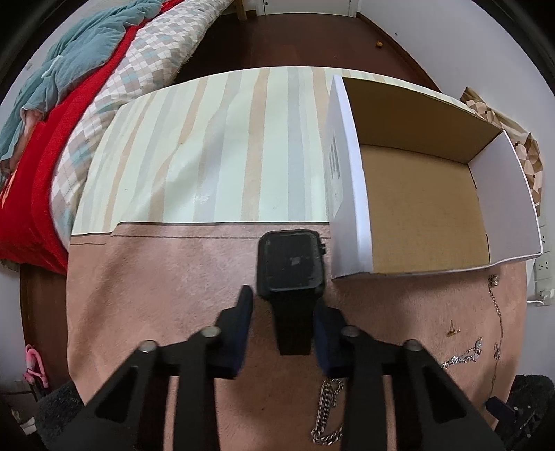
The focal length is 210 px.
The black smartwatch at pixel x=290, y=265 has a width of 0.031 meters.
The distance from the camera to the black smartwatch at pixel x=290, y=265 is 0.101 meters.
